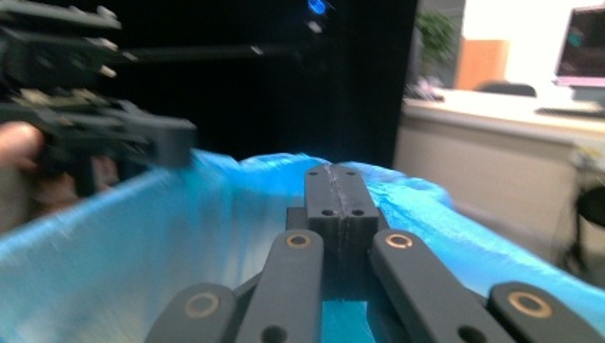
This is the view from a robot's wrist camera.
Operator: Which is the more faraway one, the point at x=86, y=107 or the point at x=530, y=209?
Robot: point at x=530, y=209
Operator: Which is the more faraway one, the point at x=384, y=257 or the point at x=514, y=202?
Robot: point at x=514, y=202
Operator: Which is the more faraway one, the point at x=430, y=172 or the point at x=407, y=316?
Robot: point at x=430, y=172
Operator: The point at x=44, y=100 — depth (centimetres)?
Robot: 18
